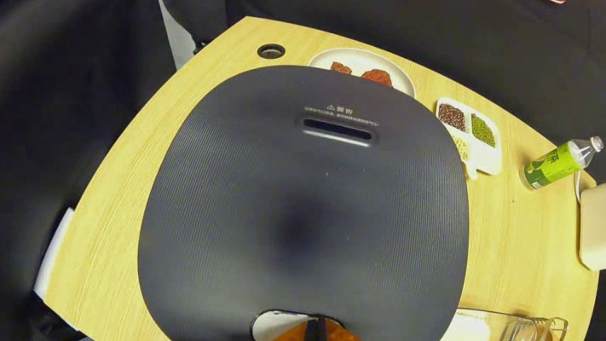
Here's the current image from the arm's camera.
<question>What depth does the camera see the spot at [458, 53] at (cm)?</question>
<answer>49.4 centimetres</answer>
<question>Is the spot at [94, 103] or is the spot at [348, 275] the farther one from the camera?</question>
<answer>the spot at [94, 103]</answer>
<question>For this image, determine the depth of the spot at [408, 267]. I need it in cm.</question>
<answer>14.8 centimetres</answer>
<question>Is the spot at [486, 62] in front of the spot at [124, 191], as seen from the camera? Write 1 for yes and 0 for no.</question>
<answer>0</answer>
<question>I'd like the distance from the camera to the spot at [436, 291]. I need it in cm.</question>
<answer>14.2 centimetres</answer>
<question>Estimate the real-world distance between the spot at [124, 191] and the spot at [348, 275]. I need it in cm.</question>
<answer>40.3 centimetres</answer>
